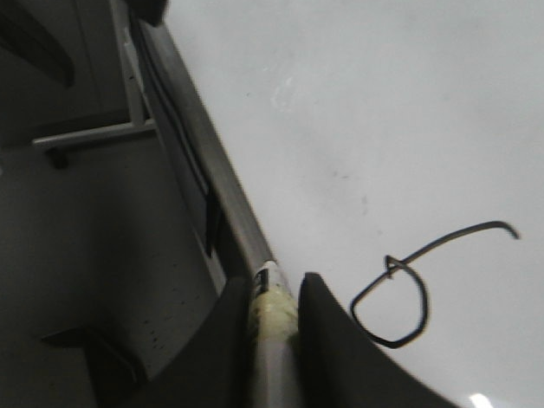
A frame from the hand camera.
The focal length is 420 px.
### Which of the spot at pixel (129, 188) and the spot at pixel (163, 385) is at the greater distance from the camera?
spot at pixel (129, 188)

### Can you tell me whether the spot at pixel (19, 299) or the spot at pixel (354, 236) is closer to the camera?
spot at pixel (354, 236)

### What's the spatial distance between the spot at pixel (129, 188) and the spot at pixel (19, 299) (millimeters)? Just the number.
418

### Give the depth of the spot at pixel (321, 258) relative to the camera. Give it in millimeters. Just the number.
271

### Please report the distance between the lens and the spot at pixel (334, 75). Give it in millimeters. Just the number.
292

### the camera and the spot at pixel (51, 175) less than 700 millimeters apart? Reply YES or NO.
NO

